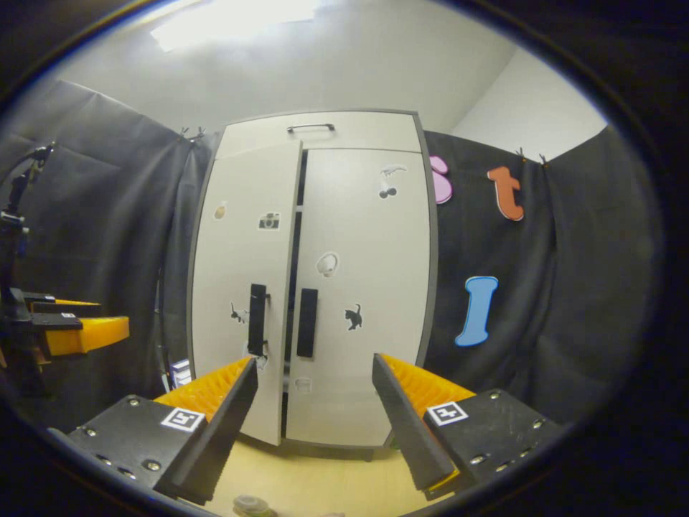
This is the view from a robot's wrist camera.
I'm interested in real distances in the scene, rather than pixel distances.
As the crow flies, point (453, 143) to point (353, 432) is 1.153 metres.
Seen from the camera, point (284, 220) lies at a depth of 0.407 metres.
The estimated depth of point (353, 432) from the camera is 0.385 metres.
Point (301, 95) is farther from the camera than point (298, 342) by 1.068 metres.
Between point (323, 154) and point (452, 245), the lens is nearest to point (323, 154).
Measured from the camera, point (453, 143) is 0.786 metres away.
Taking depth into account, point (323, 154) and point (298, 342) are 0.445 metres apart.
